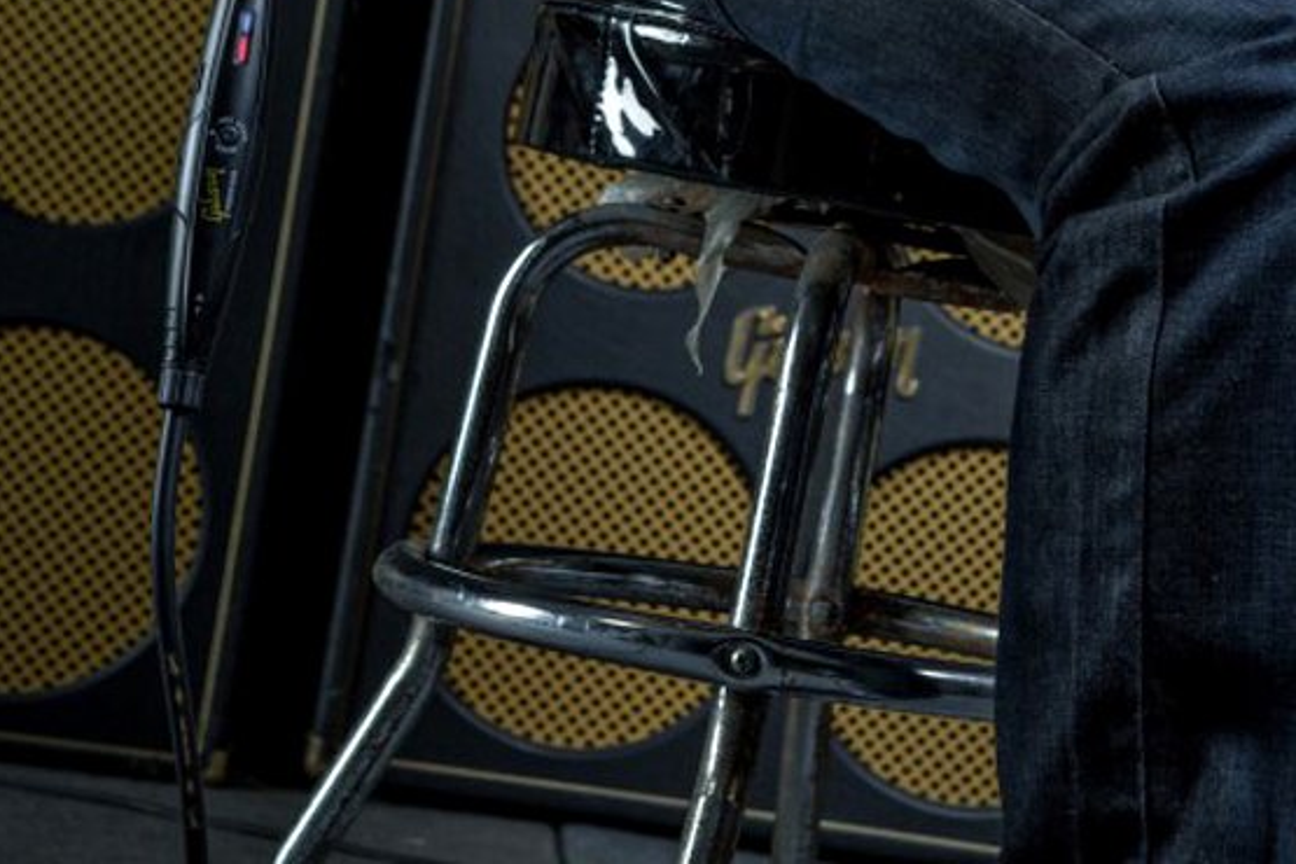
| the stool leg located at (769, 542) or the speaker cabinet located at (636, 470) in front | The stool leg |
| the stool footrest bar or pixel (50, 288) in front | The stool footrest bar |
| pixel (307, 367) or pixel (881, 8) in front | Pixel (881, 8) |
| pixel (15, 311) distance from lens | 2.9 metres |
